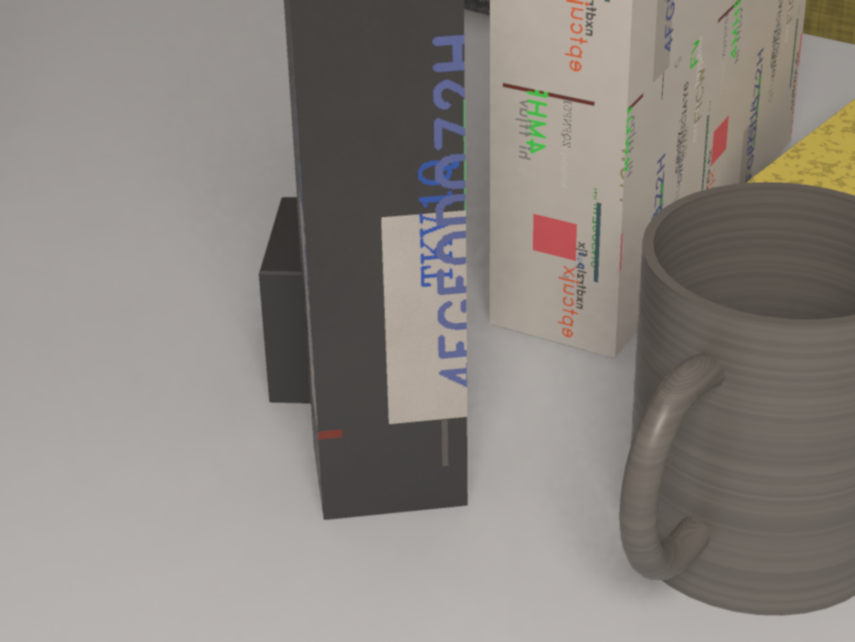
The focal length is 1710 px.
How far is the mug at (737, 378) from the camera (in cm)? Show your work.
Real size ≈ 12.3 cm
Endpoints: (737, 184), (737, 611)
Apparent size = 611 − 184 = 427 px
Distance from the camera = focal length × real size / apparent size = 1710 × 12.3 / 427 = 49.3 cm
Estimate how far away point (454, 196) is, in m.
0.47
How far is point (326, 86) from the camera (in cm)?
44.9
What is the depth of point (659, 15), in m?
0.55
